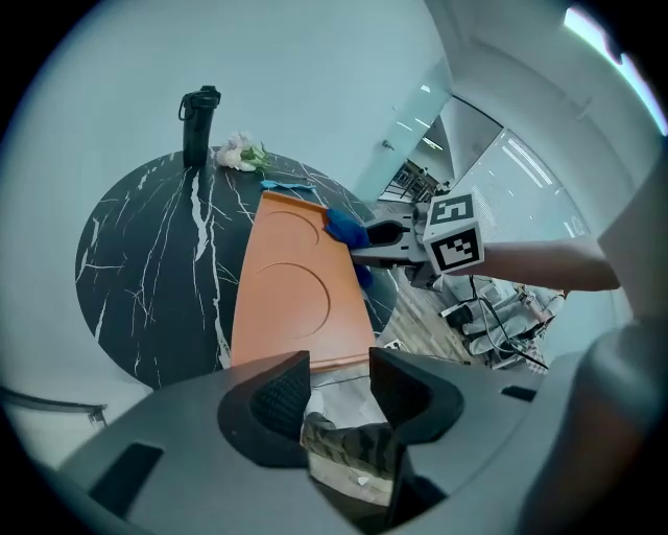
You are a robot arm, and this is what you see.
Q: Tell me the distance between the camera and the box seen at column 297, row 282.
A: 16.4 cm
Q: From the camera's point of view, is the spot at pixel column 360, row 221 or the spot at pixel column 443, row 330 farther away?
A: the spot at pixel column 443, row 330
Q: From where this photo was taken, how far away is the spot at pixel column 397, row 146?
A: 179.3 cm
